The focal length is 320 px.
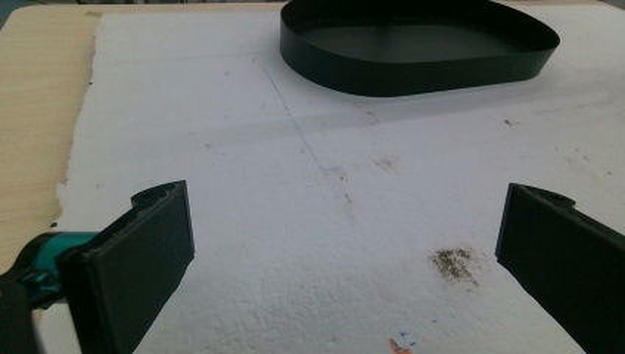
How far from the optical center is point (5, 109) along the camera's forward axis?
23.6cm

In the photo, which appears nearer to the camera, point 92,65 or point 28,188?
point 28,188

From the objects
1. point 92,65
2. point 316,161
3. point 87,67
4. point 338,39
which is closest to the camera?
point 316,161

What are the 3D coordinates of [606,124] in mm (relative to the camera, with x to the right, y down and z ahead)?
(274, -49, 296)

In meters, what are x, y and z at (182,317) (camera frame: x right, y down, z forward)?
(-0.054, 0.058, 0.132)

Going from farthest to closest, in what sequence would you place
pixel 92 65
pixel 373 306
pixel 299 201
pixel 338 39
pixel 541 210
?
1. pixel 338 39
2. pixel 92 65
3. pixel 299 201
4. pixel 373 306
5. pixel 541 210

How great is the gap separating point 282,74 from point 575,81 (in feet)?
1.089

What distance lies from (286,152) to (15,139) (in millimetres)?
185

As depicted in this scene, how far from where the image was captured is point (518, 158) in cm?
23.8

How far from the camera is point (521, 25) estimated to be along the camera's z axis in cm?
38.2

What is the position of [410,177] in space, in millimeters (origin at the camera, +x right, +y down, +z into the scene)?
(64, 0, 209)

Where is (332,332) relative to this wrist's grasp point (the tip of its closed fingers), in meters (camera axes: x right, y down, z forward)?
(-0.001, 0.058, 0.021)

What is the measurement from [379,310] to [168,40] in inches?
12.04

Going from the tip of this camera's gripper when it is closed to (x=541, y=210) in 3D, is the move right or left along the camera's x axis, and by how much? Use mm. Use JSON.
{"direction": "right", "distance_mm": 41}

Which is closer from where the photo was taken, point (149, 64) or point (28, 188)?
point (28, 188)

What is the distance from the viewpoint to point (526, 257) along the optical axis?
7.5cm

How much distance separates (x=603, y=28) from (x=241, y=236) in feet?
2.273

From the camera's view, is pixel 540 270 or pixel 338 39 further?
pixel 338 39

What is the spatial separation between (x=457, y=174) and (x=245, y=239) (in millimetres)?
147

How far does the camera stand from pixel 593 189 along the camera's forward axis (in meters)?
0.223

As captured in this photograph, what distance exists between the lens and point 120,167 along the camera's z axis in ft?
0.611

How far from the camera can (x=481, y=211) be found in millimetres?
194

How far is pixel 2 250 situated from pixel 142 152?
80 mm

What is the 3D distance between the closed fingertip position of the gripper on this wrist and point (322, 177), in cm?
8.6

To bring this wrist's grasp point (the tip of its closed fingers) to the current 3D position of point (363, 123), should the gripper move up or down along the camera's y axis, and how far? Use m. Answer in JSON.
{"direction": "up", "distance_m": 0.049}

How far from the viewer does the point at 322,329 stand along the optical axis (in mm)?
135

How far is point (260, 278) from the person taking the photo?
148 millimetres
